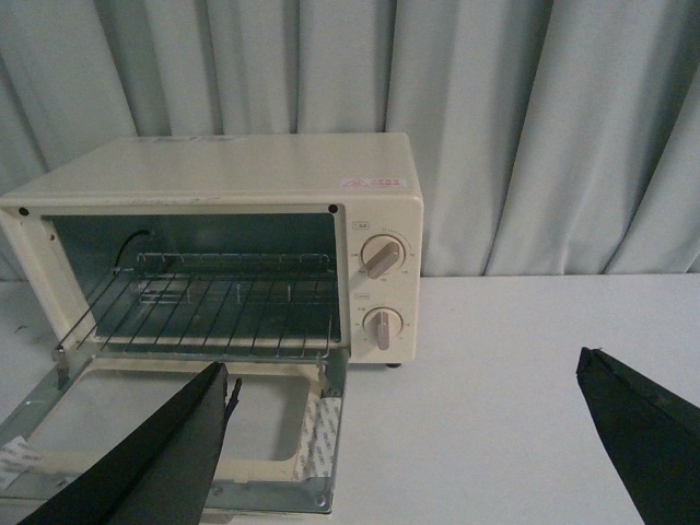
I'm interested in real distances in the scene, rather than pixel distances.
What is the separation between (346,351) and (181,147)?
280 millimetres

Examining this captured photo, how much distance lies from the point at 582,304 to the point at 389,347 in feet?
0.939

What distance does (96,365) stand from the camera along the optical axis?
427mm

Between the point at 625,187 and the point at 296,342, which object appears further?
the point at 625,187

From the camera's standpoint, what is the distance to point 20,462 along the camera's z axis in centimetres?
34.3

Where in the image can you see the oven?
(242, 168)

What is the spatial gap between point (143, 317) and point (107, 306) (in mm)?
43

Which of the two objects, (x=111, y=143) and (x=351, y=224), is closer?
(x=351, y=224)

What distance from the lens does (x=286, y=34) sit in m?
0.441

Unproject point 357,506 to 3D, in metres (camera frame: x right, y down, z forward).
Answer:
(0.005, 0.177, 0.320)

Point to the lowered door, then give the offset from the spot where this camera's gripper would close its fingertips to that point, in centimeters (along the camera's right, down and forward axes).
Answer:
(318, 439), offset (-3.2, 10.7, 22.9)

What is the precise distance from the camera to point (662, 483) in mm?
76

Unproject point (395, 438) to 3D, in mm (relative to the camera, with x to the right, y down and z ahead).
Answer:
(38, 146, 371)

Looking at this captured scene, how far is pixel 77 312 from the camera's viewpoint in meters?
0.401

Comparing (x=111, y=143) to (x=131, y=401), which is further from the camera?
(x=111, y=143)

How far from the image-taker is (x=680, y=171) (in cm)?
48.7

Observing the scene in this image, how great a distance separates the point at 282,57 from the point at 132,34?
0.161m

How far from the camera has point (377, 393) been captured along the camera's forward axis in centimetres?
41.2

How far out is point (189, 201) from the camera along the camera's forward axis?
1.126 ft
